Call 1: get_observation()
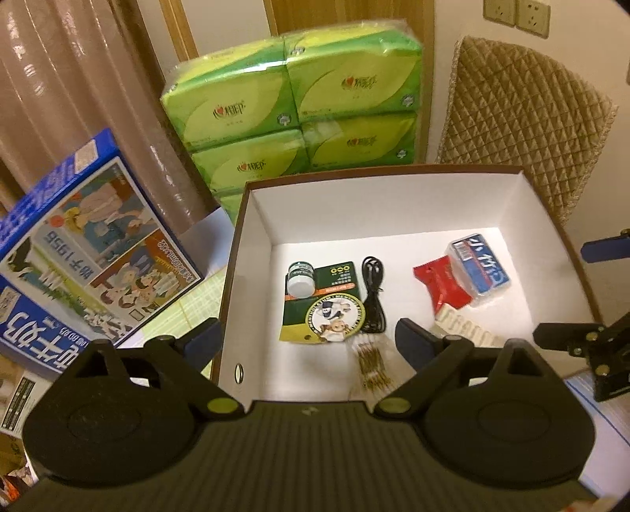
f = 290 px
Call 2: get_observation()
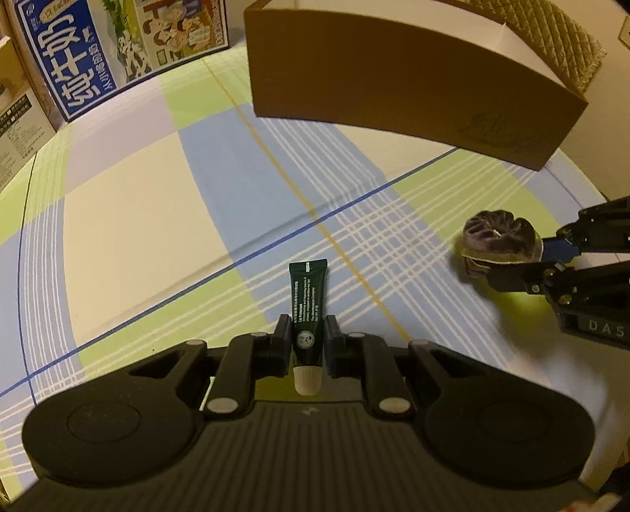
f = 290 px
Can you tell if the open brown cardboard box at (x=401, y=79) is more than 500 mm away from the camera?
no

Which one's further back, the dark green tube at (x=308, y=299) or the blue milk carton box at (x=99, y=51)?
the blue milk carton box

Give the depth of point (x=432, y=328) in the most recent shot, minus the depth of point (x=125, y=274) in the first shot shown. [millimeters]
-116 mm

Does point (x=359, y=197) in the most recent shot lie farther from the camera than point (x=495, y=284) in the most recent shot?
yes

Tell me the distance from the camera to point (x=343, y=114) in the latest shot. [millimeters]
271 mm

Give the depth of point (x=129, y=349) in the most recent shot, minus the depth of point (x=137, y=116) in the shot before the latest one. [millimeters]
-759 mm

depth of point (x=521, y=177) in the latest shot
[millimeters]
264 mm

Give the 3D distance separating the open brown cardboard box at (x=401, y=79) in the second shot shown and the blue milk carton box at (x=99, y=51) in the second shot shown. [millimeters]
390 mm

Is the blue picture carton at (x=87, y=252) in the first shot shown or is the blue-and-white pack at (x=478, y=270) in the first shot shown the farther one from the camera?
the blue-and-white pack

